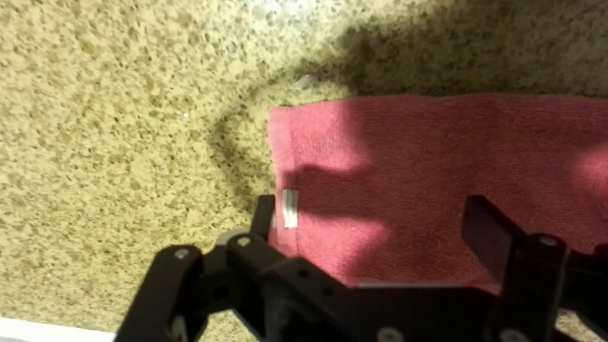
less depth (the surface at (562,272) vs the surface at (516,52)): The surface at (562,272)
distance from camera to the surface at (314,243): 24cm
larger camera distance the surface at (456,119) or the surface at (45,223): The surface at (45,223)
camera depth of the surface at (515,117): 19cm
